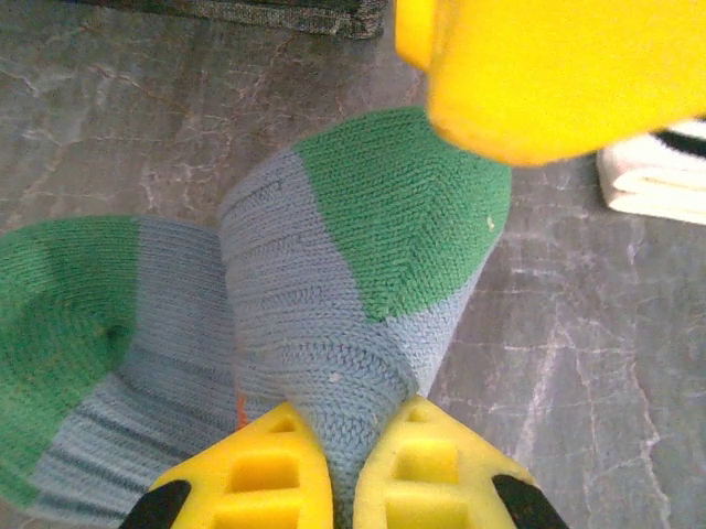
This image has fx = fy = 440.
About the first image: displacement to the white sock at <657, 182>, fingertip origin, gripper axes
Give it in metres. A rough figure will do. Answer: right 0.11; up 0.03; forward 0.08
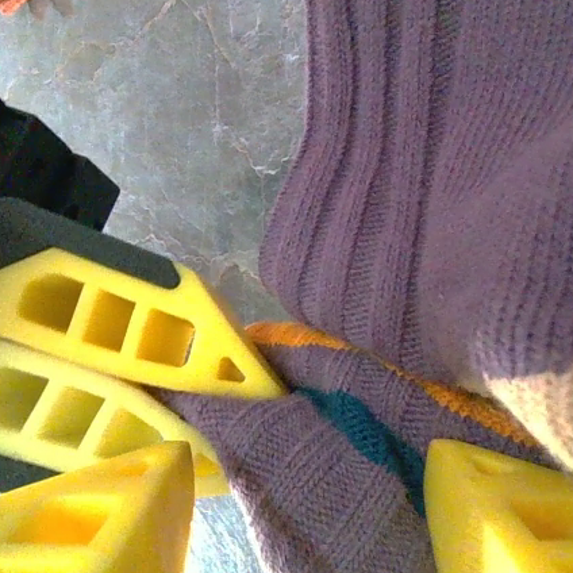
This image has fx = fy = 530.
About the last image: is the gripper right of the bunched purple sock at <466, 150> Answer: no
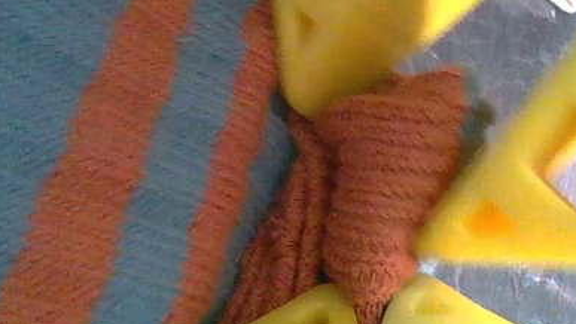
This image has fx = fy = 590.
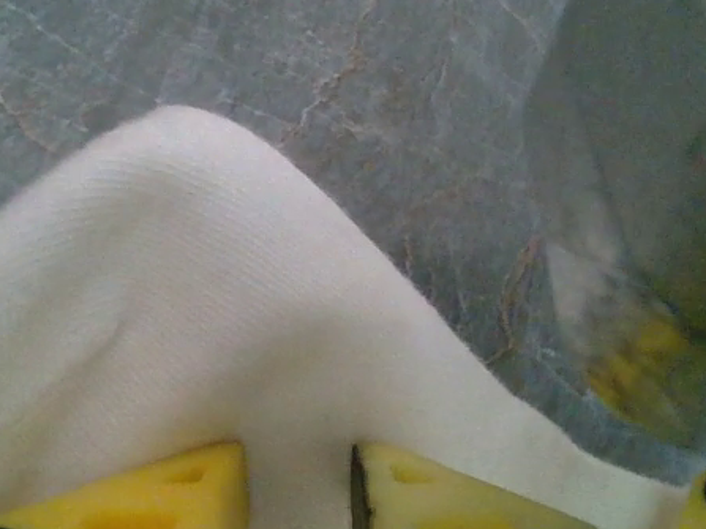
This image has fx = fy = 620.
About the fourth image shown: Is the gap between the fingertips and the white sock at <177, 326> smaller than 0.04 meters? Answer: yes
